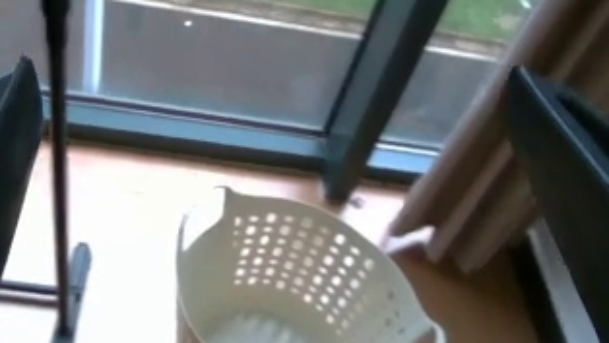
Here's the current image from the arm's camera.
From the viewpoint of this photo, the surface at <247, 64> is 169 centimeters away.
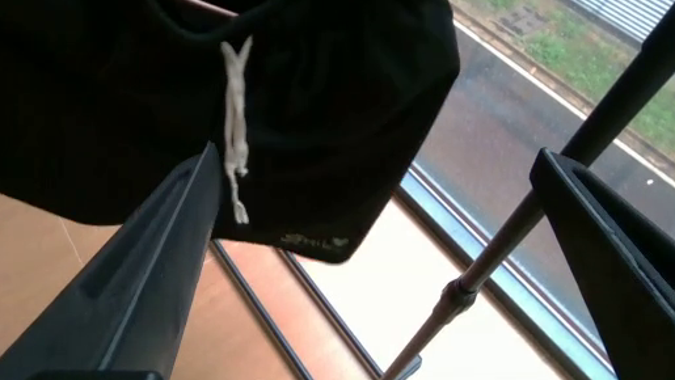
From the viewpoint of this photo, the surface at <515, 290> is 138 centimeters away.
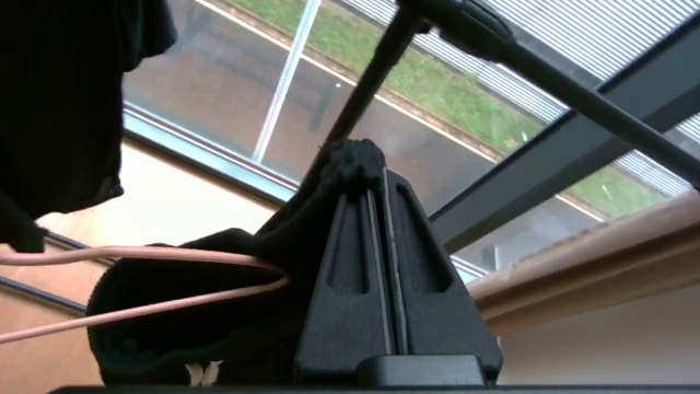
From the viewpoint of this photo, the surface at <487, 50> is 19 centimeters away.
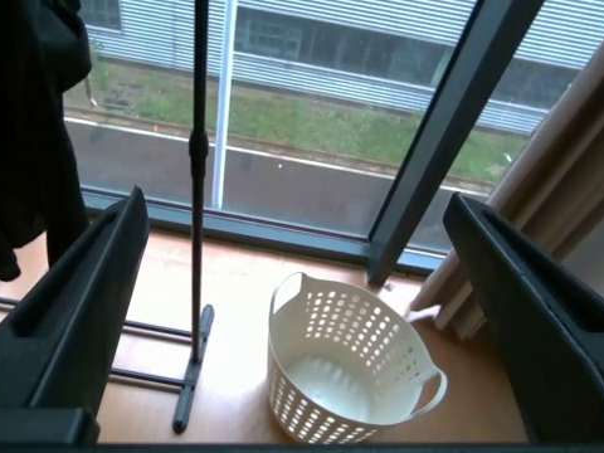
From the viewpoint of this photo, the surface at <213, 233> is 169 centimeters away.
